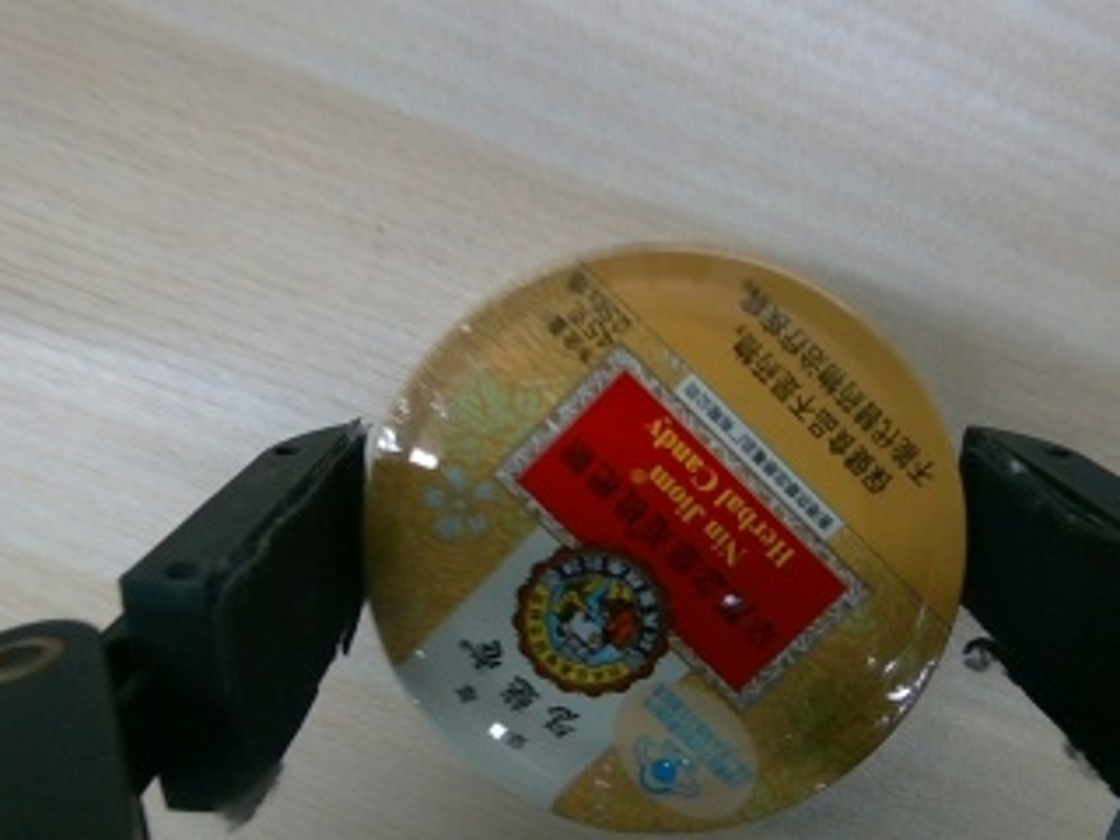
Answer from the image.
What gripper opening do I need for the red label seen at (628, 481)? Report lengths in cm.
Probably around 1.4 centimetres.
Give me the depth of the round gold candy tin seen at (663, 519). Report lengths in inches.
It's about 3.4 inches away.
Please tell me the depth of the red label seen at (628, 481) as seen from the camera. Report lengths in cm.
8.7 centimetres or so.
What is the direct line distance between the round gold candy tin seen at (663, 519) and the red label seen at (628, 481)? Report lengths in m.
About 0.006 metres.
